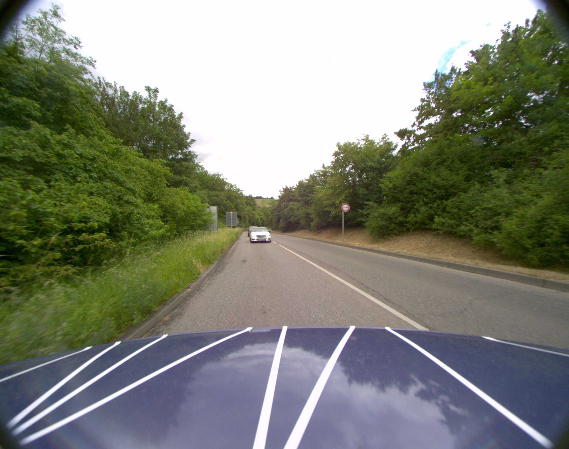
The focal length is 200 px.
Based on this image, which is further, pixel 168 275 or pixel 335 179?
pixel 335 179

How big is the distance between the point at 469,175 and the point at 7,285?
1405 cm

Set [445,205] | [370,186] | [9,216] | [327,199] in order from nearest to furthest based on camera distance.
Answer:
[9,216] → [445,205] → [370,186] → [327,199]

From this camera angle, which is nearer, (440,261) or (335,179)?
(440,261)

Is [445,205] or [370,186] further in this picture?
[370,186]

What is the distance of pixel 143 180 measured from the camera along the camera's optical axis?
361 inches

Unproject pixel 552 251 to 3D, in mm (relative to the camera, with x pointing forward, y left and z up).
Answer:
(4952, -6614, -615)

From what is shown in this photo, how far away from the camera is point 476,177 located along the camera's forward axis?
878cm

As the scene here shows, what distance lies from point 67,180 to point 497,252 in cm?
1155

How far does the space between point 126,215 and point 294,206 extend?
1258 inches

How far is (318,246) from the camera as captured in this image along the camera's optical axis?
14425 mm

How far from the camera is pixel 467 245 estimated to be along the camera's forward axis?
7.95 meters

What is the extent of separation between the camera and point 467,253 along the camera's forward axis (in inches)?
297

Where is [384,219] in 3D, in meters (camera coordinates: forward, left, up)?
(11.95, -5.93, 0.45)

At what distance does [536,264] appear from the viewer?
523 centimetres

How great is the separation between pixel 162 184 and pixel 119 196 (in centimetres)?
460

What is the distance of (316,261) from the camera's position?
29.3ft

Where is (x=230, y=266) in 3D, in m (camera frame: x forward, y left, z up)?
(8.39, 2.33, -1.66)

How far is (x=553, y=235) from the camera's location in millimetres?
4834

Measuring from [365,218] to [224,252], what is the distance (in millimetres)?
11137

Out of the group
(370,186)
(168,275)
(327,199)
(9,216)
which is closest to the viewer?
(9,216)

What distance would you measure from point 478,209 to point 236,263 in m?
9.78

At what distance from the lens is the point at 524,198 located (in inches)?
236
